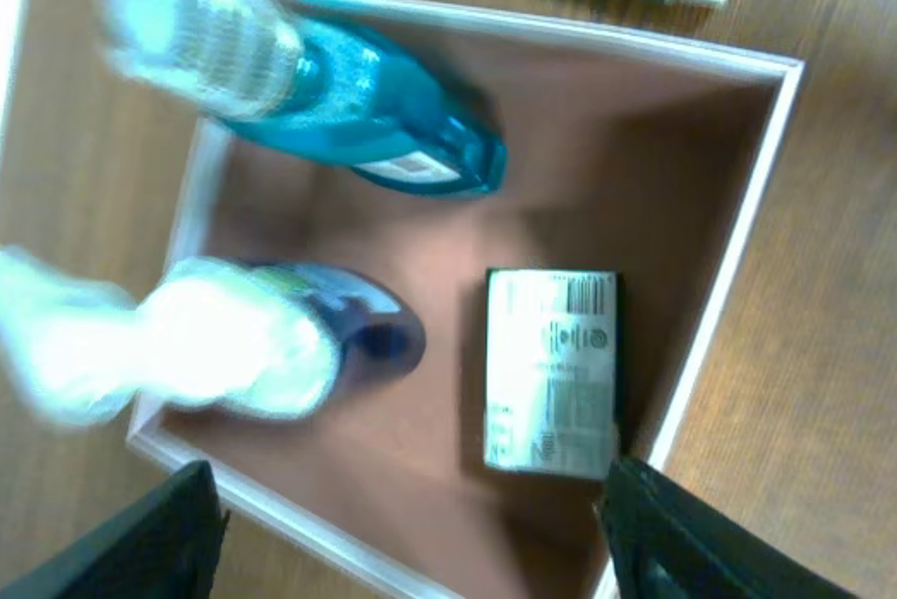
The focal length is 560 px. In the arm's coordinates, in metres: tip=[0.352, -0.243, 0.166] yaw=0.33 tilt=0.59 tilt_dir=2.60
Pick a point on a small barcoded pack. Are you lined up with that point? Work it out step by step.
Small barcoded pack: pixel (549, 375)
Going straight down, the gripper lands at: (561, 368)
Offset right in the picture: about -0.005 m
Offset up in the picture: about -0.002 m
Picture right, in the arm's axes = (cos(yaw), sin(yaw)) = (cos(0.33), sin(0.33)) = (0.946, 0.324)
Picture up, in the arm's axes = (-sin(yaw), cos(yaw)) = (-0.324, 0.946)
Move = offset right * picture right + offset up * picture up = -0.005 * (0.946, 0.324) + (-0.002) * (-0.324, 0.946) = (-0.004, -0.004) m
New position = tip + move = (0.352, -0.243) + (-0.004, -0.004) = (0.348, -0.247) m
Length of the move = sqrt((-0.004)^2 + (-0.004)^2) = 0.006 m
Lined up (within 0.02 m)? 0.006 < 0.02, so yes
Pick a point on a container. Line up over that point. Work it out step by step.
Container: pixel (726, 254)
Going straight down, the gripper lands at: (561, 368)
Offset right in the picture: about 0.055 m
Offset up in the picture: about 0.044 m
Picture right, in the arm's axes = (cos(yaw), sin(yaw)) = (cos(0.33), sin(0.33)) = (0.946, 0.324)
Picture up, in the arm's axes = (-sin(yaw), cos(yaw)) = (-0.324, 0.946)
Move = offset right * picture right + offset up * picture up = 0.055 * (0.946, 0.324) + 0.044 * (-0.324, 0.946) = (0.038, 0.059) m
New position = tip + move = (0.352, -0.243) + (0.038, 0.059) = (0.390, -0.184) m
Length of the move = sqrt(0.038^2 + 0.059^2) = 0.070 m
Lined up before the move (within 0.02 m)? 0.070 >= 0.02, so no
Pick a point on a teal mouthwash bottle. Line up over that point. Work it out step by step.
Teal mouthwash bottle: pixel (366, 108)
Going straight down, the gripper lands at: (561, 368)
Offset right in the picture: about -0.035 m
Offset up in the picture: about 0.082 m
Picture right, in the arm's axes = (cos(yaw), sin(yaw)) = (cos(0.33), sin(0.33)) = (0.946, 0.324)
Picture up, in the arm's axes = (-sin(yaw), cos(yaw)) = (-0.324, 0.946)
Move = offset right * picture right + offset up * picture up = -0.035 * (0.946, 0.324) + 0.082 * (-0.324, 0.946) = (-0.060, 0.066) m
New position = tip + move = (0.352, -0.243) + (-0.060, 0.066) = (0.292, -0.177) m
Length of the move = sqrt((-0.060)^2 + 0.066^2) = 0.089 m
Lined up before the move (within 0.02 m)? 0.089 >= 0.02, so no
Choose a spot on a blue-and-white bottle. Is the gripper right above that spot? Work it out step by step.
Blue-and-white bottle: pixel (263, 332)
Going straight down, the gripper lands at: (561, 368)
Offset right in the picture: about -0.085 m
Offset up in the picture: about 0.018 m
Picture right, in the arm's axes = (cos(yaw), sin(yaw)) = (cos(0.33), sin(0.33)) = (0.946, 0.324)
Picture up, in the arm's axes = (-sin(yaw), cos(yaw)) = (-0.324, 0.946)
Move = offset right * picture right + offset up * picture up = -0.085 * (0.946, 0.324) + 0.018 * (-0.324, 0.946) = (-0.086, -0.011) m
New position = tip + move = (0.352, -0.243) + (-0.086, -0.011) = (0.266, -0.254) m
Length of the move = sqrt((-0.086)^2 + (-0.011)^2) = 0.087 m
Lined up (within 0.02 m)? 0.087 >= 0.02, so no
